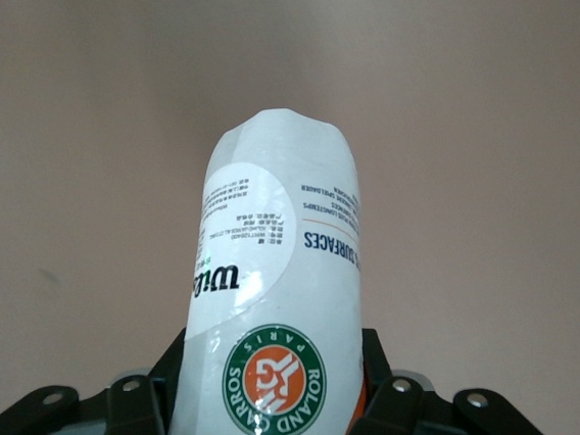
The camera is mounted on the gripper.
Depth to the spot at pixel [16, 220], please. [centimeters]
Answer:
39cm.
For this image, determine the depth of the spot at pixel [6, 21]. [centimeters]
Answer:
38cm.
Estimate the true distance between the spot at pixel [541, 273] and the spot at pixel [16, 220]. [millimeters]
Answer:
484mm.
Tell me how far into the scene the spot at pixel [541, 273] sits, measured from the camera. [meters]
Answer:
0.33m.
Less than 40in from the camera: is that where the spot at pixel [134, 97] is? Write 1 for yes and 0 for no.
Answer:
1
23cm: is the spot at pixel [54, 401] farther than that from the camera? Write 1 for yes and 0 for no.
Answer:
0
